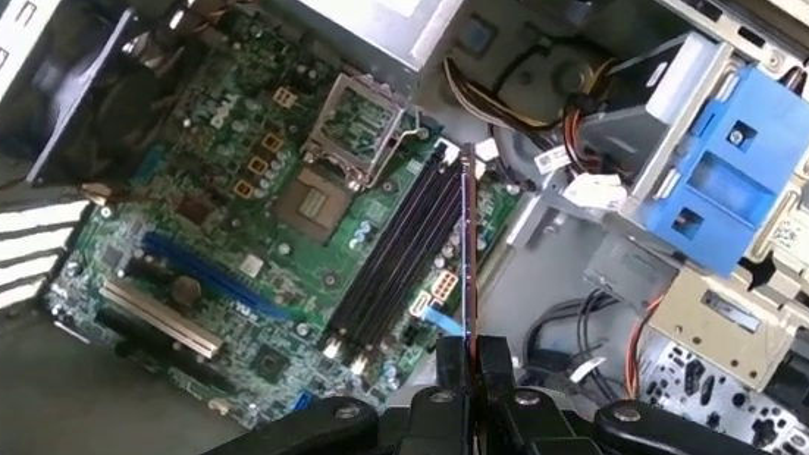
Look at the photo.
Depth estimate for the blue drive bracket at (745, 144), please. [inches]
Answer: 9.6 inches
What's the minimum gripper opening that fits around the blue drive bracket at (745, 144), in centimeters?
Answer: 4.4 centimeters
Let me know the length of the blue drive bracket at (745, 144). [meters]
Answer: 0.081 meters
